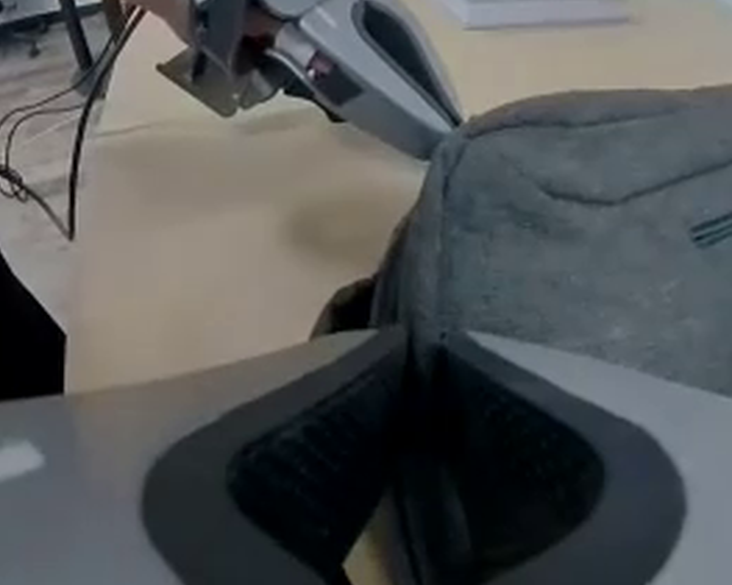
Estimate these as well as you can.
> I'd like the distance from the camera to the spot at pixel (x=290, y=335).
19.6 centimeters
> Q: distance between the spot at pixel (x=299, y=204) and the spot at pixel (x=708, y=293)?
21.1 centimeters
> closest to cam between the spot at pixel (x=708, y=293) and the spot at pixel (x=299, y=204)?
the spot at pixel (x=708, y=293)
